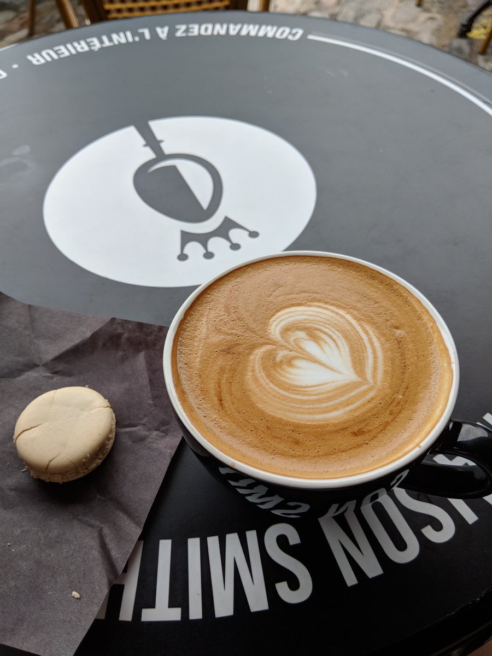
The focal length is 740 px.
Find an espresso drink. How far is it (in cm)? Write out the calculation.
Pixel: (310, 367)
Edge pixels: (173, 351), (452, 381)
Size in the image = √((452 - 173)² + (381 - 351)²) = 281 px
Actual size ≈ 10.6 cm
Depth = focal length · actual size / size in the image = 740 · 10.6 / 281 = 27.9 cm
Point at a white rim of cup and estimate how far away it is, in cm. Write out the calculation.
Pixel: (294, 479)
Edge pixels: (165, 374), (454, 400)
Size in the image = √((454 - 165)² + (400 - 374)²) = 290 px
Actual size ≈ 9.9 cm
Depth = focal length · actual size / size in the image = 740 · 9.9 / 290 = 25.3 cm
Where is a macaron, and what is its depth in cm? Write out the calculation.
Pixel: (65, 433)
Edge pixels: (23, 460), (108, 404)
Size in the image = √((108 - 23)² + (460 - 404)²) = 102 px
Actual size ≈ 4.2 cm
Depth = focal length · actual size / size in the image = 740 · 4.2 / 102 = 30.5 cm
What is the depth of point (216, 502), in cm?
28.9
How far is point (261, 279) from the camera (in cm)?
31.1
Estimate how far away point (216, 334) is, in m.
0.29
